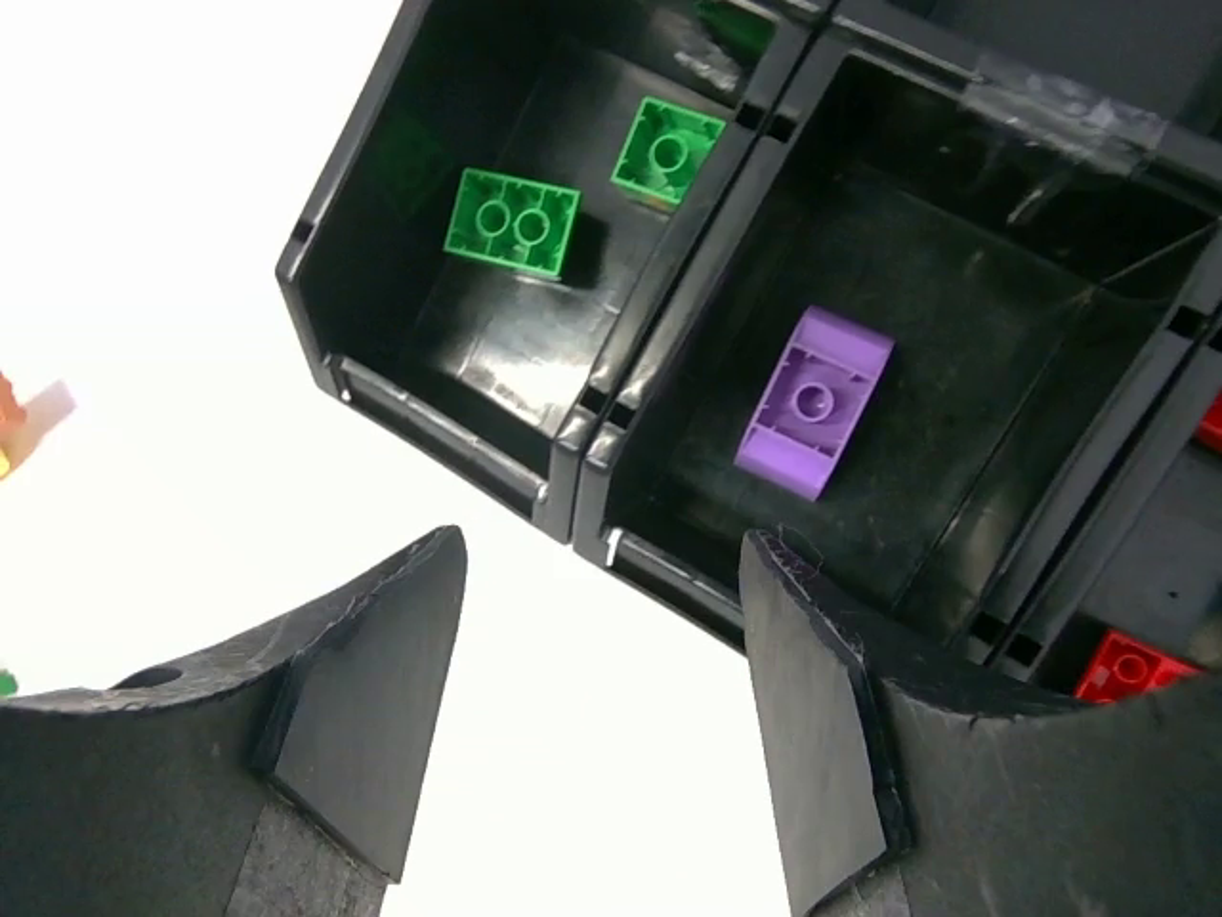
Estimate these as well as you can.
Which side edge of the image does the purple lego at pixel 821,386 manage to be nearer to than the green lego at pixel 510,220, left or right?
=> right
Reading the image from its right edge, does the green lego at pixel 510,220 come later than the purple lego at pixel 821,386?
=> yes
